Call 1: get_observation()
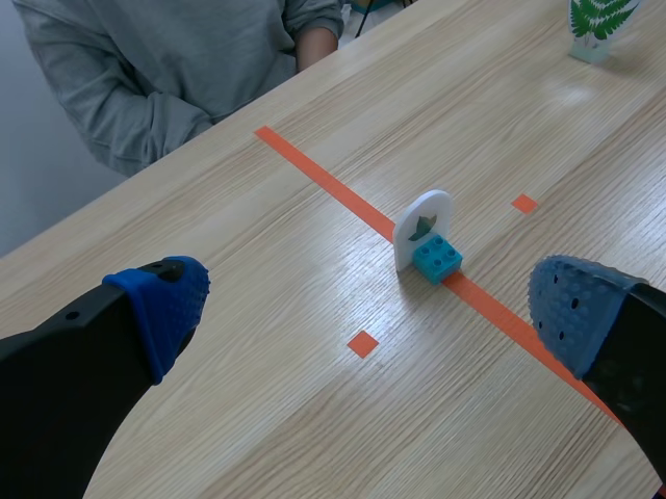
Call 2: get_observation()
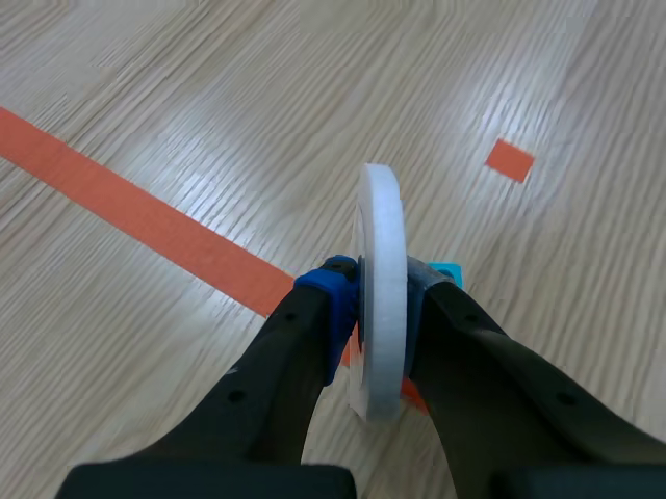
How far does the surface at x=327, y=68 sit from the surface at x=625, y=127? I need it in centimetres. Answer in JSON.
{"result_cm": 15.8}
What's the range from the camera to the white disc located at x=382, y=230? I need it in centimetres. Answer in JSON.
{"result_cm": 11.3}
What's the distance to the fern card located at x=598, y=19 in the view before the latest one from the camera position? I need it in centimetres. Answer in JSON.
{"result_cm": 48.4}
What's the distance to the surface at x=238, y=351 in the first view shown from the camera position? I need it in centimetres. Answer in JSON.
{"result_cm": 37.3}
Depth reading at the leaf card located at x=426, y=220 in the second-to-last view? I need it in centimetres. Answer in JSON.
{"result_cm": 34.9}
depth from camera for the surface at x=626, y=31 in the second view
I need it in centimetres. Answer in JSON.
{"result_cm": 23.7}
